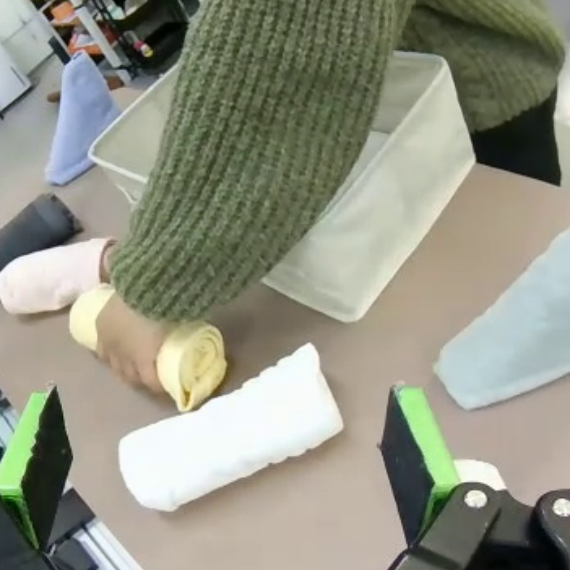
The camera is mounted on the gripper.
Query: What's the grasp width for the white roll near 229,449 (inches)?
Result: The real width of the white roll near 229,449 is roughly 3.1 in.
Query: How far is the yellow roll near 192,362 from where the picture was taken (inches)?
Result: The camera sees the yellow roll near 192,362 at a depth of 23.2 in.
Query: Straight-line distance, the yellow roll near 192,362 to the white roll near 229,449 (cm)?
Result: Straight-line distance, the yellow roll near 192,362 to the white roll near 229,449: 11.3 cm.
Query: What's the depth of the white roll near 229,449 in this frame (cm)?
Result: The camera sees the white roll near 229,449 at a depth of 50.3 cm.
